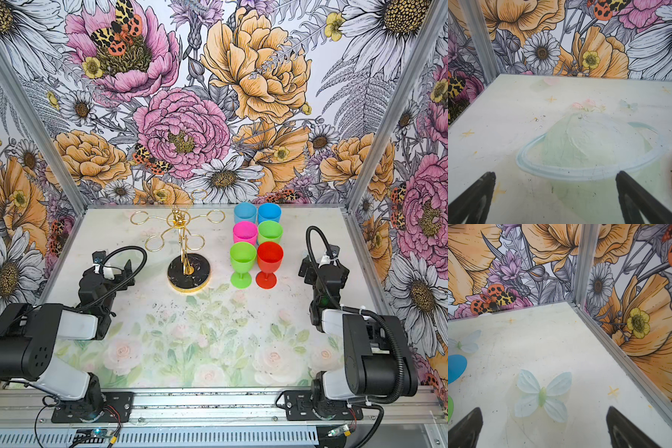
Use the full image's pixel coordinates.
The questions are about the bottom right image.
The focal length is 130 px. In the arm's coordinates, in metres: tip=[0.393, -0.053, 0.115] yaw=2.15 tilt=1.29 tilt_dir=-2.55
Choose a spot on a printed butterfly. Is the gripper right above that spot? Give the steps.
Printed butterfly: at (542, 397)
Where the gripper would land: (546, 446)
Offset right in the image ~ -0.005 m
Offset up in the image ~ 0.063 m
Image right, in the arm's axes = (cos(yaw), sin(yaw)) = (cos(2.15), sin(2.15)) = (-0.547, 0.837)
Image up, in the arm's axes = (-sin(yaw), cos(yaw)) = (-0.837, -0.547)
Move = offset right * image right + offset up * image up = -0.005 * (-0.547, 0.837) + 0.063 * (-0.837, -0.547) = (-0.050, -0.039) m
Goal = tip + move = (0.393, -0.053) + (-0.050, -0.039) = (0.343, -0.092) m
Distance to move = sqrt((-0.050)**2 + (-0.039)**2) = 0.063 m
Lined up (within 0.02 m)? 0.063 >= 0.02, so no
